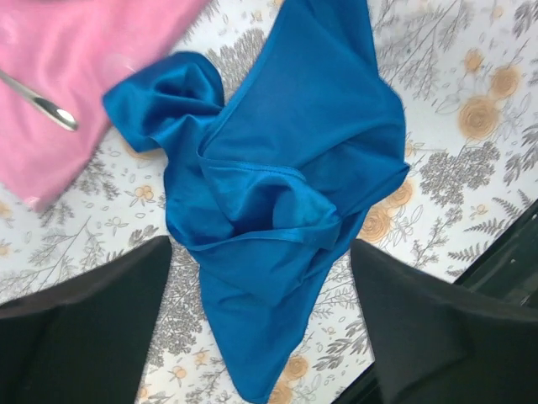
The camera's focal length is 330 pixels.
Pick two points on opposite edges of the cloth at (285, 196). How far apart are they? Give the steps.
Actual size: about 21.6 cm
Edges: (184, 244), (404, 141)
Size in the image = sqrt((404 - 184)^2 + (244 - 141)^2) = 243 px
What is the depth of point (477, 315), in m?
0.064
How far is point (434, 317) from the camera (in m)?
0.076
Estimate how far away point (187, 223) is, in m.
0.311
